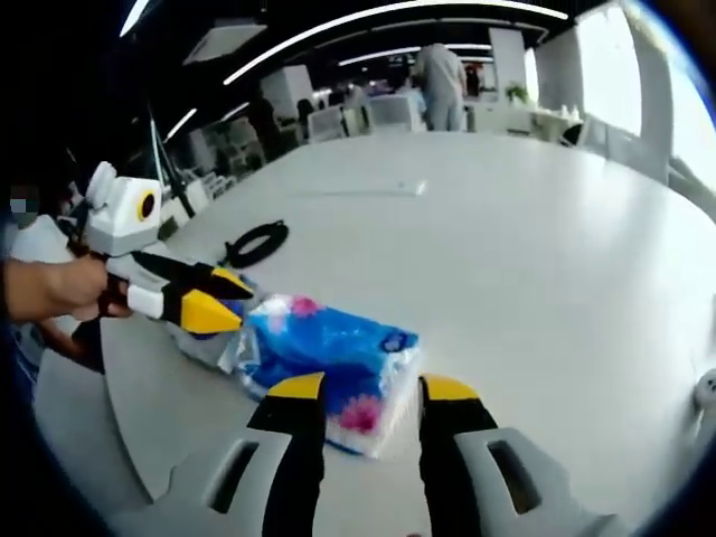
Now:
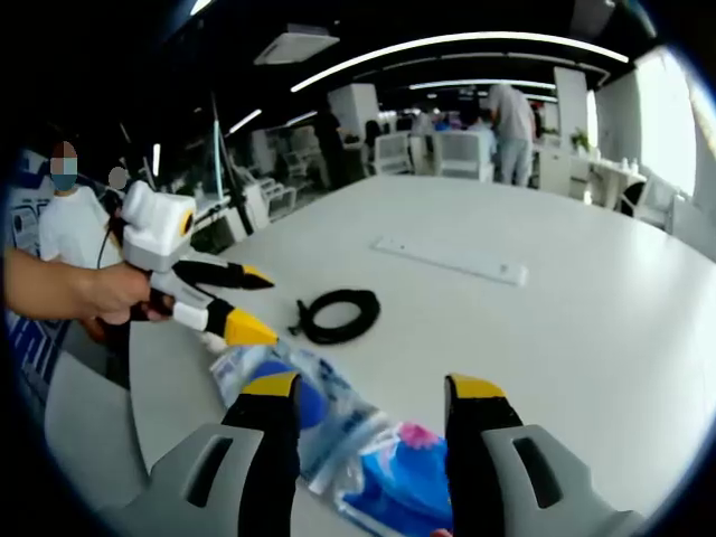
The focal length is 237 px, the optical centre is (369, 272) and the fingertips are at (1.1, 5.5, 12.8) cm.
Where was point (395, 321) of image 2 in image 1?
[308, 242]
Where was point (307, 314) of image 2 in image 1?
[233, 250]
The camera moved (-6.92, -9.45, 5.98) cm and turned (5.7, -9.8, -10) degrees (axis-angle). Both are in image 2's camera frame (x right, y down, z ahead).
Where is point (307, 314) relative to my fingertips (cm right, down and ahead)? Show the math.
Same point in image 1: (233, 250)
Lens distortion: too large to triangulate
Depth: about 32.1 cm
Right of the camera: about -8.8 cm
Down from the camera: about 6.0 cm
From the fingertips = (right, down, depth) - fingertips = (-8.8, 6.0, 32.1) - (1.1, 5.5, 12.8) = (-9.9, 0.5, 19.3) cm
Between the fingers? no
